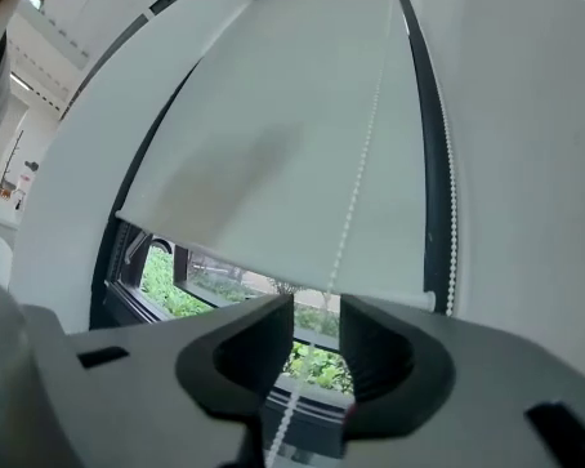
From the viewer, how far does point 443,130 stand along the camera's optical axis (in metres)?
0.201

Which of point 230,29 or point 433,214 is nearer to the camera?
point 433,214

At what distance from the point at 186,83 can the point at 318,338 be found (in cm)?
88.4

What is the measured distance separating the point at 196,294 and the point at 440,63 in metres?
0.889

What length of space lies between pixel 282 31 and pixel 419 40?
375 millimetres

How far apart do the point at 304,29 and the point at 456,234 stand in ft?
1.943

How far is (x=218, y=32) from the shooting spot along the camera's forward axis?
1.733 feet

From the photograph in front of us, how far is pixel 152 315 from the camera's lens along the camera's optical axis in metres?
0.395

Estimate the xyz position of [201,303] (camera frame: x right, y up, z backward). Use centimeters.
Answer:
(-31.3, -24.5, -65.4)

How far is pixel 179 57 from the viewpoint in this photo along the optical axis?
46.5 centimetres

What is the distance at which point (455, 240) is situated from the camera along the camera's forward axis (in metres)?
0.180

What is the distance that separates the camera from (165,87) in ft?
1.568

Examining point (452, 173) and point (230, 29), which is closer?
point (452, 173)

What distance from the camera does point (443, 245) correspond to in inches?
7.36

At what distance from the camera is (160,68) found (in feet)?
1.416

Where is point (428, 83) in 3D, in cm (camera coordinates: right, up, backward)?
(22.7, 24.9, -21.6)

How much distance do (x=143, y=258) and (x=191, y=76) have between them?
24.65 inches

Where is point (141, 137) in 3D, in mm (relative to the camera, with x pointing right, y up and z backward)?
(-475, 270, -478)

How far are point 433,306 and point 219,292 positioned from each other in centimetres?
59.5

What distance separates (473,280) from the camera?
14.3 cm

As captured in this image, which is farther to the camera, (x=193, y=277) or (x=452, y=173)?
(x=193, y=277)
